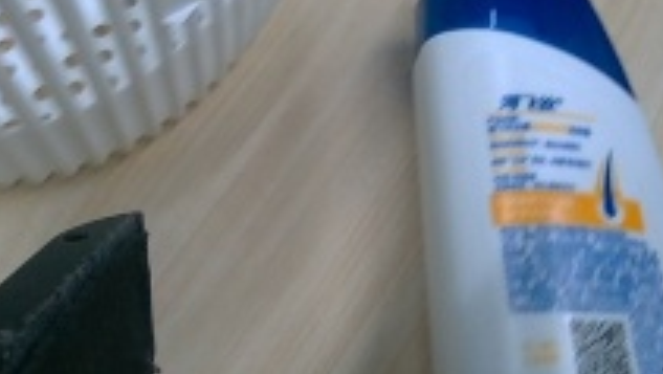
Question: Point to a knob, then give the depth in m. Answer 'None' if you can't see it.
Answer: None

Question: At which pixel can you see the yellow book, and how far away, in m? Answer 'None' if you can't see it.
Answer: None

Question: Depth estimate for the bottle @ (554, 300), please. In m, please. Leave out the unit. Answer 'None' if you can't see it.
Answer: 0.131

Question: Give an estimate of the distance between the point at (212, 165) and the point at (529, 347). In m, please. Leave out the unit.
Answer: 0.093

